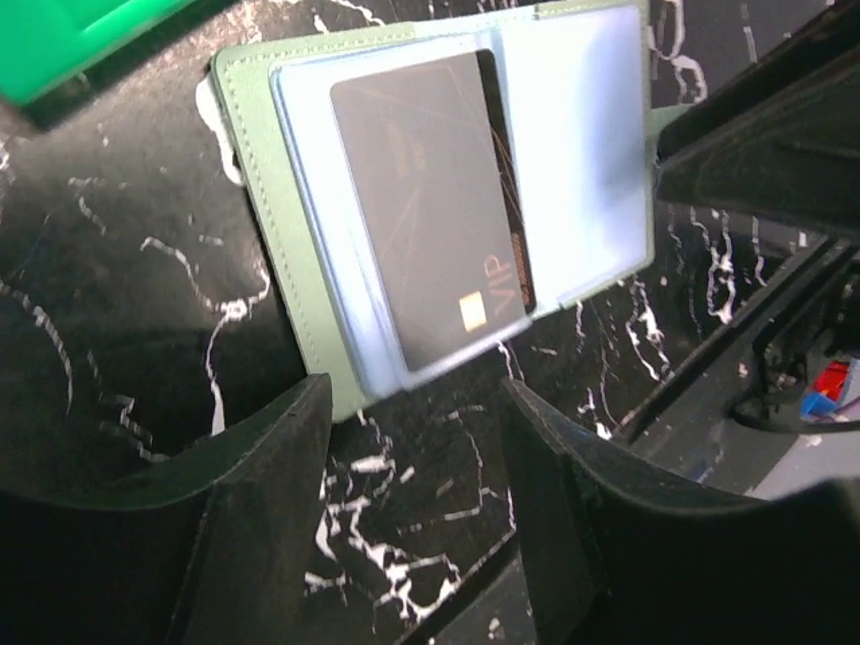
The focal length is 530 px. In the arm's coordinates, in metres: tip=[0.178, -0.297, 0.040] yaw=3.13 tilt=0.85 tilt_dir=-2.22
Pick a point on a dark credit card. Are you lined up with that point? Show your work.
Dark credit card: pixel (425, 214)
Where the gripper would land if it went straight down: (382, 374)
Error right in the picture ≈ 0.011 m
Error up in the picture ≈ 0.048 m
Picture right, in the arm's axes = (cos(yaw), sin(yaw)) = (cos(3.13), sin(3.13)) = (-1.000, 0.012)
Picture up, in the arm's axes = (-sin(yaw), cos(yaw)) = (-0.012, -1.000)
Move = error right · picture right + error up · picture up = 0.011 · (-1.000, 0.012) + 0.048 · (-0.012, -1.000) = (-0.012, -0.048) m
Target = tip + move = (0.178, -0.297) + (-0.012, -0.048) = (0.166, -0.345) m
Length of the move = √((-0.012)² + (-0.048)²) = 0.049 m
Lined up (within 0.02 m)? 0.049 ≥ 0.02, so no
